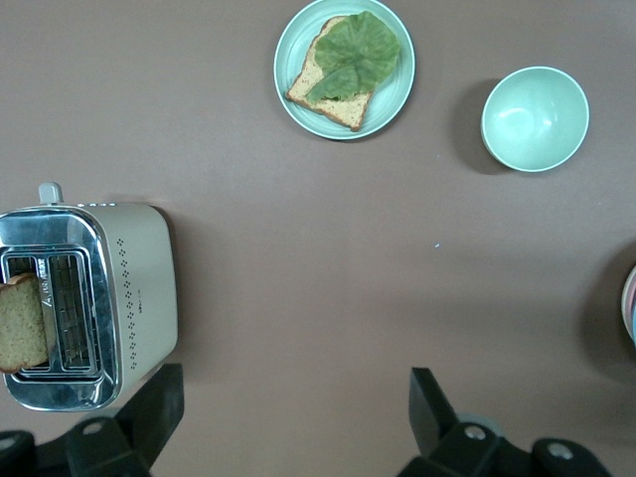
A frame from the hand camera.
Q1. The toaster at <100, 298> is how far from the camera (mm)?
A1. 451 millimetres

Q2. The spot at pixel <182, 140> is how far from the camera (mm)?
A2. 589 millimetres

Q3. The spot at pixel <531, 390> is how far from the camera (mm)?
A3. 587 millimetres

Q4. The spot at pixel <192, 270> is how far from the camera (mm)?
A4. 611 millimetres

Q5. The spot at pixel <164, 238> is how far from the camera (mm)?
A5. 579 millimetres

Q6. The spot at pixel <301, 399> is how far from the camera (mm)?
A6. 619 millimetres

